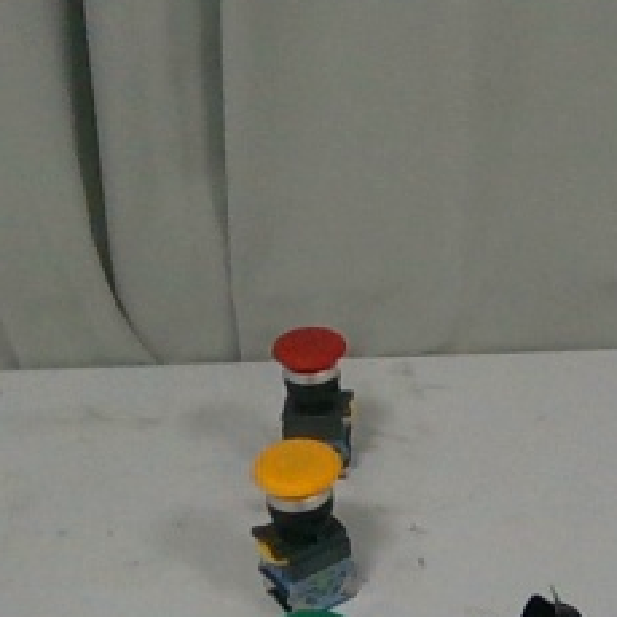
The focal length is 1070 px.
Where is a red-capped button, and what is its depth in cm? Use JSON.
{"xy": [309, 350], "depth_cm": 54.7}
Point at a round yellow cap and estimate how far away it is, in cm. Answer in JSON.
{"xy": [296, 468], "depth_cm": 45.5}
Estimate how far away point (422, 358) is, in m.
0.686
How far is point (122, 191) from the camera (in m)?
0.599
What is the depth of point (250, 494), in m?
0.570
